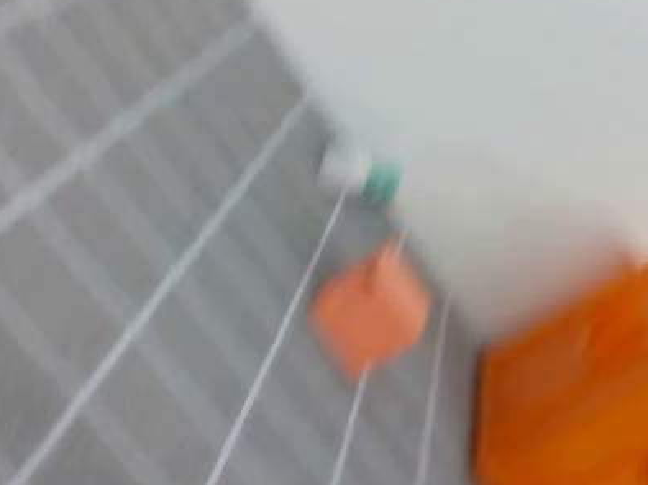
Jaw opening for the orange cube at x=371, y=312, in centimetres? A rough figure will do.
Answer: 5
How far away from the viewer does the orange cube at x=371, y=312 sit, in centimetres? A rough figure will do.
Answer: 44
